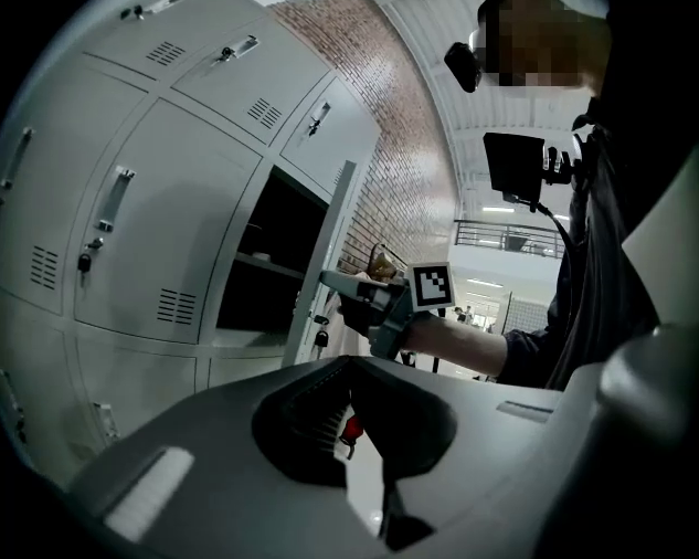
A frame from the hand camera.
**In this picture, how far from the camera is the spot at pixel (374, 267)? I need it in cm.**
The depth is 114 cm.

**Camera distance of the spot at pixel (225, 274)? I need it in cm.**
It's about 29 cm away.

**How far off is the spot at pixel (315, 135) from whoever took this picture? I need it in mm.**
About 366 mm.

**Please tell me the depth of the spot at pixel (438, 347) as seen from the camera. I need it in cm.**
Maybe 20 cm.

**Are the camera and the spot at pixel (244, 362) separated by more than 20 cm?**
Yes.

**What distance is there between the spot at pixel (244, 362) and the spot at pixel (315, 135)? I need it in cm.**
The distance is about 62 cm.

